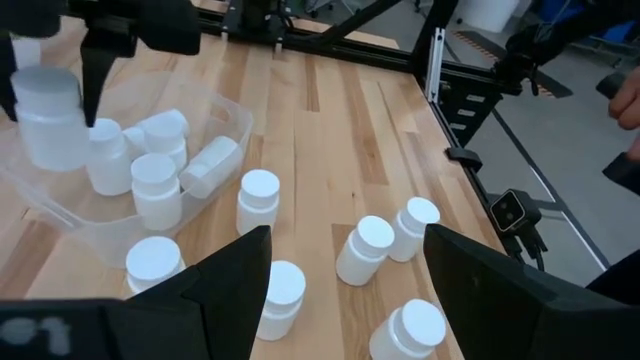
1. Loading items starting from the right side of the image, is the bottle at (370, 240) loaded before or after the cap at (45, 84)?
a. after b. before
b
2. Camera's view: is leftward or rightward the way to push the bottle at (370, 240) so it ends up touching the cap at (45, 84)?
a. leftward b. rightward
a
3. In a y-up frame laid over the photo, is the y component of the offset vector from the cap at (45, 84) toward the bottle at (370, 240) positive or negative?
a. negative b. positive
a
